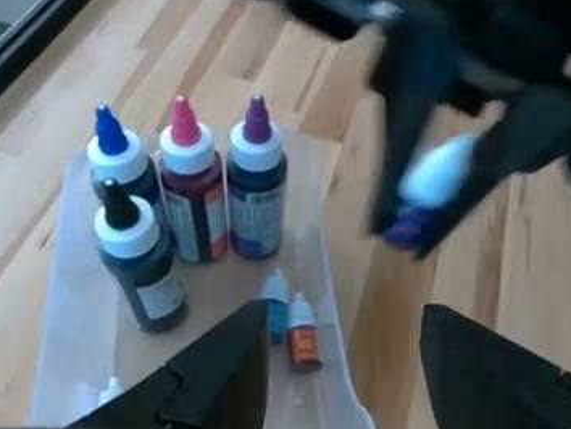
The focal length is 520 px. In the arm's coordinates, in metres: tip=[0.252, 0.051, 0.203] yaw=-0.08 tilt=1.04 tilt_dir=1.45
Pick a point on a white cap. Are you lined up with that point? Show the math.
White cap: pixel (436, 176)
Spot straight below the gripper: below the image
Gap right in the image ≈ 0.040 m
Gap up in the image ≈ 0.088 m
Image right, in the arm's axes = (cos(yaw), sin(yaw)) = (cos(-0.08), sin(-0.08)) = (0.997, -0.080)
Image up, in the arm's axes = (-sin(yaw), cos(yaw)) = (0.080, 0.997)
Move = gap right × image right + gap up × image up = 0.040 × (0.997, -0.080) + 0.088 × (0.080, 0.997) = (0.047, 0.085) m
Target = tip + move = (0.252, 0.051) + (0.047, 0.085) = (0.299, 0.136) m
Distance to move = √(0.047² + 0.085²) = 0.097 m
Lined up (within 0.02 m)? 0.097 ≥ 0.02, so no
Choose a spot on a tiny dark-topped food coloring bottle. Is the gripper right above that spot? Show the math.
Tiny dark-topped food coloring bottle: pixel (137, 255)
Spot straight below the gripper: below the image
Gap right in the image ≈ -0.086 m
Gap up in the image ≈ 0.098 m
Image right, in the arm's axes = (cos(yaw), sin(yaw)) = (cos(-0.08), sin(-0.08)) = (0.997, -0.080)
Image up, in the arm's axes = (-sin(yaw), cos(yaw)) = (0.080, 0.997)
Move = gap right × image right + gap up × image up = -0.086 × (0.997, -0.080) + 0.098 × (0.080, 0.997) = (-0.078, 0.105) m
Target = tip + move = (0.252, 0.051) + (-0.078, 0.105) = (0.174, 0.156) m
Distance to move = √((-0.078)² + 0.105²) = 0.131 m
Lined up (within 0.02 m)? 0.131 ≥ 0.02, so no
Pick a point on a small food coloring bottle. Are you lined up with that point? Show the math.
Small food coloring bottle: pixel (192, 162)
Spot straight below the gripper: below the image
Gap right in the image ≈ -0.066 m
Gap up in the image ≈ 0.150 m
Image right, in the arm's axes = (cos(yaw), sin(yaw)) = (cos(-0.08), sin(-0.08)) = (0.997, -0.080)
Image up, in the arm's axes = (-sin(yaw), cos(yaw)) = (0.080, 0.997)
Move = gap right × image right + gap up × image up = -0.066 × (0.997, -0.080) + 0.150 × (0.080, 0.997) = (-0.054, 0.155) m
Target = tip + move = (0.252, 0.051) + (-0.054, 0.155) = (0.198, 0.206) m
Distance to move = √((-0.054)² + 0.155²) = 0.164 m
Lined up (within 0.02 m)? 0.164 ≥ 0.02, so no
